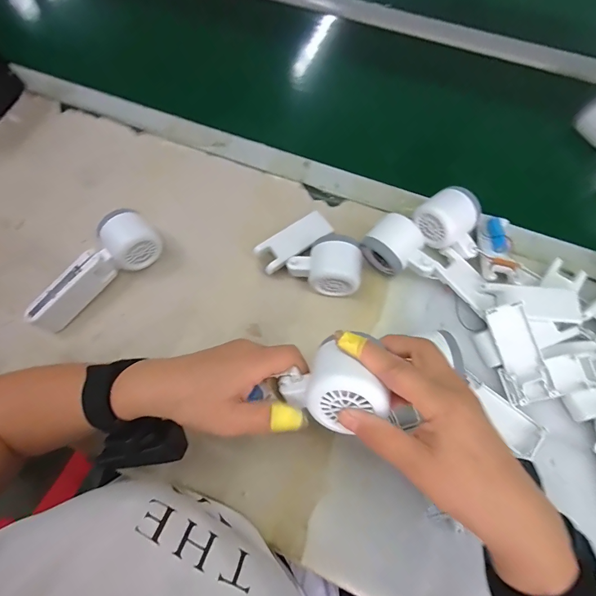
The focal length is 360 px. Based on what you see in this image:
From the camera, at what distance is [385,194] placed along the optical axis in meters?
0.468

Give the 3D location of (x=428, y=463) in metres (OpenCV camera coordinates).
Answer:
(0.077, 0.098, 0.210)

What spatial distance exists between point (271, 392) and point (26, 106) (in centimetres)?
57.8

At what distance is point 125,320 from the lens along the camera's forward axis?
1.379ft

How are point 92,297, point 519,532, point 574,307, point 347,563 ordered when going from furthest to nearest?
point 92,297
point 574,307
point 347,563
point 519,532

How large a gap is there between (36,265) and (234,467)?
35.7cm

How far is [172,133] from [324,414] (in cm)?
47.1

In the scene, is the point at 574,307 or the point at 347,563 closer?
the point at 347,563

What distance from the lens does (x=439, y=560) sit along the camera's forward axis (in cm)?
33.2

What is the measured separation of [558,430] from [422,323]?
0.171 m

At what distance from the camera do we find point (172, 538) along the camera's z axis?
9.48 inches

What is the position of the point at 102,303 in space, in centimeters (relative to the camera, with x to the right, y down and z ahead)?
(-23.9, 0.7, 43.5)

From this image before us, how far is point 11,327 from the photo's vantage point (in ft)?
1.384

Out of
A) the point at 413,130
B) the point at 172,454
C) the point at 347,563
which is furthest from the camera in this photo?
the point at 413,130

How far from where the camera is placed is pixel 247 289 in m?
0.435

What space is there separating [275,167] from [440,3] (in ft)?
1.991

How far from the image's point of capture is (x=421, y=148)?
588 mm

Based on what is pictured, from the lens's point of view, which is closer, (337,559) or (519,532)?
(519,532)

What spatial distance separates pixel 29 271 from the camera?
17.79 inches

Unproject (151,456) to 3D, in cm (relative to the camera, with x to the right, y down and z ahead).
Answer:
(-12.3, 13.4, 30.0)

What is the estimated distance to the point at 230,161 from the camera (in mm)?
501

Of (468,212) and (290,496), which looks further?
(468,212)

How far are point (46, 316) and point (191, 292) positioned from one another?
160 mm
